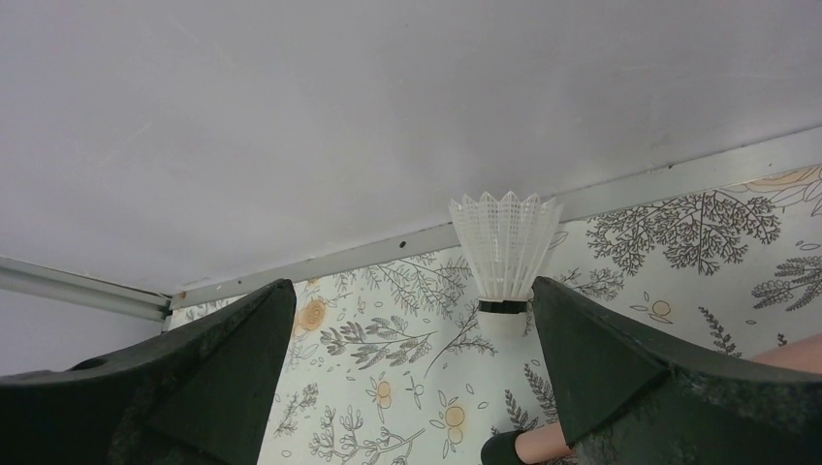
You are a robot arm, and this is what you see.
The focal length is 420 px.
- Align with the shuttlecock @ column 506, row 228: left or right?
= right
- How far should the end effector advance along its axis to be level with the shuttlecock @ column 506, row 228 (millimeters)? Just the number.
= 60
